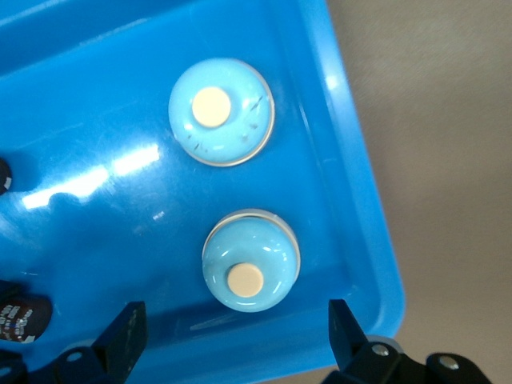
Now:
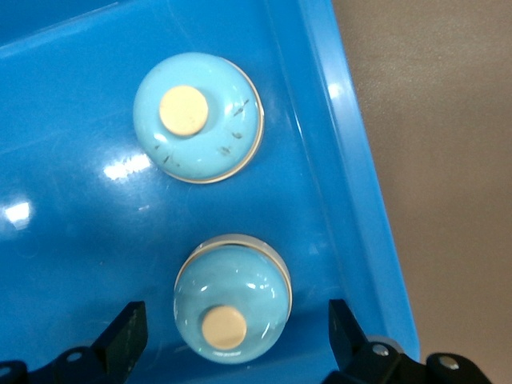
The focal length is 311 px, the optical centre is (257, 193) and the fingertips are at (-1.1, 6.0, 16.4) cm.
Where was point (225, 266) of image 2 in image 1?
[244, 233]
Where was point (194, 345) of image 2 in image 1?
[220, 296]
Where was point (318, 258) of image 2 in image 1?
[323, 232]
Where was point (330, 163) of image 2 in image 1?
[330, 148]
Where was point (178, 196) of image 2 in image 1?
[204, 177]
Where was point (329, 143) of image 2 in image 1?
[329, 132]
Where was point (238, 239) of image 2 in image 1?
[255, 212]
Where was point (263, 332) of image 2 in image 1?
[276, 286]
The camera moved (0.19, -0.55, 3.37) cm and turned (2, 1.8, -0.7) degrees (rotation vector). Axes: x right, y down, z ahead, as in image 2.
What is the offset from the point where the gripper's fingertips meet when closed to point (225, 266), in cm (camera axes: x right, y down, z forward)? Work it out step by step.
Match in image 1: (244, 233)
Lens distortion: small
Corrected for the turn = (244, 233) rotated by (-2, -1.8, 0.7) degrees = (234, 244)
Disparity in y = 244 - 266 = -22 px
Pixels from centre = 244 - 193 = 51 px
Depth = (focal length × move down - pixels from centre × move ahead) / disparity = (311 × (-0.55) - 51 × 3.37) / (-22) = (-171.05 - 171.87) / (-22) = -342.92 / (-22) = 15.6 cm
Right of the camera = (x - centre x) × depth / focal length = (225 - 257) × 15.6 / 311 = -1.6 cm
Down from the camera = (y - centre y) × depth / focal length = (266 - 193) × 15.6 / 311 = 3.7 cm
From the fingertips = (right, down, depth) - fingertips = (-1.6, 3.7, 15.6) - (-1.1, 6.0, 16.4) = (-0.5, -2.3, -0.8) cm
Would the fingertips close on that exact spot? no
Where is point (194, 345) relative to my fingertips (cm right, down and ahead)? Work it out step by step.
Match in image 1: (220, 296)
Lens distortion: small
Corrected for the turn = (220, 296) rotated by (-2, -1.8, 0.7) degrees = (208, 308)
Disparity in y = 308 - 345 = -37 px
Pixels from centre = 308 - 193 = 115 px
Depth = (focal length × move down - pixels from centre × move ahead) / disparity = (311 × (-0.55) - 115 × 3.37) / (-37) = (-171.05 - 387.55) / (-37) = -558.6 / (-37) = 15.1 cm
Right of the camera = (x - centre x) × depth / focal length = (194 - 257) × 15.1 / 311 = -3.1 cm
Down from the camera = (y - centre y) × depth / focal length = (345 - 193) × 15.1 / 311 = 7.4 cm
From the fingertips = (right, down, depth) - fingertips = (-3.1, 7.4, 15.1) - (-1.1, 6.0, 16.4) = (-2.0, 1.4, -1.3) cm
Would the fingertips close on that exact spot? maybe
